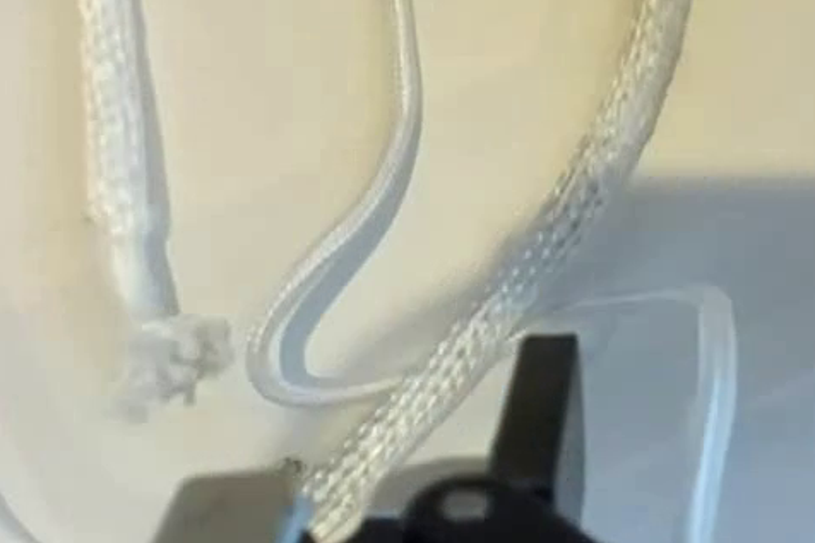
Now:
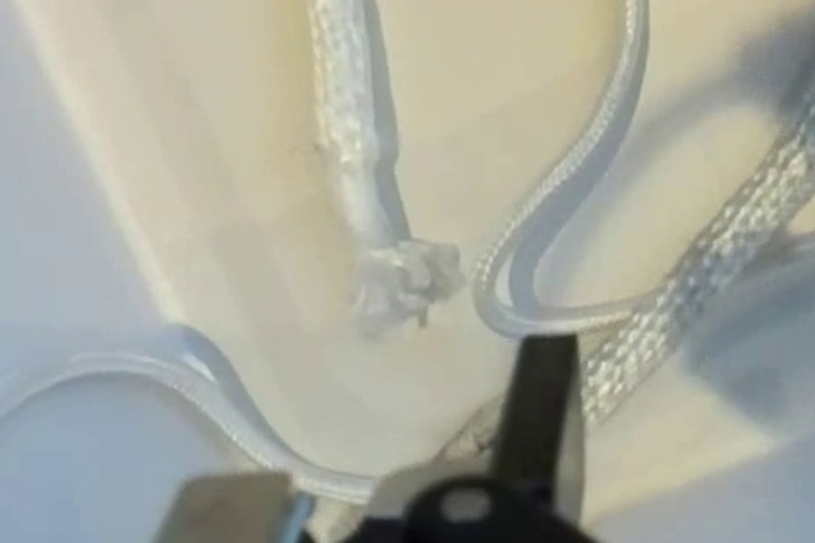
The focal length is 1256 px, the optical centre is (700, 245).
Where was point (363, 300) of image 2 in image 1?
[130, 374]
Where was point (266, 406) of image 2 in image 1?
[11, 494]
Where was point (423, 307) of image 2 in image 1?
[191, 382]
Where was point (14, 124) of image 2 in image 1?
out of view
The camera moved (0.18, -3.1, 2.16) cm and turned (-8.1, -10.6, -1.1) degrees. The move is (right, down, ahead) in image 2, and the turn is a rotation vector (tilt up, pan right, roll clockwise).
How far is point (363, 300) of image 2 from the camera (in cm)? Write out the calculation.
Match in image 1: (130, 374)
Lens distortion: small
Without the rotation = (130, 374) rotated by (8.1, 10.6, 1.1) degrees = (393, 185)
Parallax in y = 185 - 300 = -115 px
Pixels from centre = 185 - 245 = -60 px
Depth = (focal length · move down - pixels from centre · move ahead) / parallax = (1256 · (-3.1) - (-60) · 2.16) / (-115) = (-3893.6 - (-129.6)) / (-115) = -3764 / (-115) = 32.7 cm
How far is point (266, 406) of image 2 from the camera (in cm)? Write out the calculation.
Match in image 1: (11, 494)
Lens distortion: small
Without the rotation = (11, 494) rotated by (8.1, 10.6, 1.1) degrees = (294, 291)
Parallax in y = 291 - 406 = -115 px
Pixels from centre = 291 - 245 = 46 px
Depth = (focal length · move down - pixels from centre · move ahead) / parallax = (1256 · (-3.1) - 46 · 2.16) / (-115) = (-3893.6 - 99.36) / (-115) = -3992.96 / (-115) = 34.7 cm
